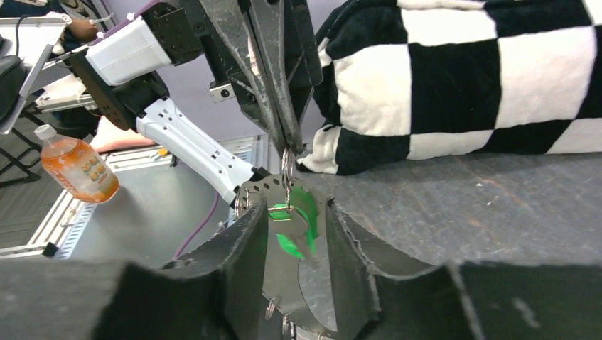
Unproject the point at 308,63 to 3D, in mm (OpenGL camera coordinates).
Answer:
(5, 70, -202)

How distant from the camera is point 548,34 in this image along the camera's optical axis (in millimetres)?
496

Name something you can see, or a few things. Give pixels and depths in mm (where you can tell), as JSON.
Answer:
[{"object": "orange bottle", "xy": [78, 170], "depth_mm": 648}, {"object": "keyring", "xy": [270, 309]}, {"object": "black-and-white checkered cushion", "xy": [497, 77], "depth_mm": 510}]

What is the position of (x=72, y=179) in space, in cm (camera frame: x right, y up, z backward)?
(-49.2, -2.0, -65.3)

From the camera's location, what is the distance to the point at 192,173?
0.756m

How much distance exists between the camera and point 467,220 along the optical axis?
55.4cm

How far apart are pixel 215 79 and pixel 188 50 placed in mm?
113

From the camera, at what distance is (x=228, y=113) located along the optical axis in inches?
30.55

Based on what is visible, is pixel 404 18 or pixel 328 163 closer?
pixel 404 18

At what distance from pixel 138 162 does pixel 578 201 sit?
0.973 meters

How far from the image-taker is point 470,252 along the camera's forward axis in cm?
51.2

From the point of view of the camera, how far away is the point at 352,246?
88 mm

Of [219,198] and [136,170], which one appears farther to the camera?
[136,170]

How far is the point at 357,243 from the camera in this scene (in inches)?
3.53

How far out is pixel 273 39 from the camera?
0.505ft

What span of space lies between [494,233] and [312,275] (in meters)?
0.323

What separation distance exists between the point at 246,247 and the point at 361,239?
34 millimetres

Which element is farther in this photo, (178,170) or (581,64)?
(178,170)
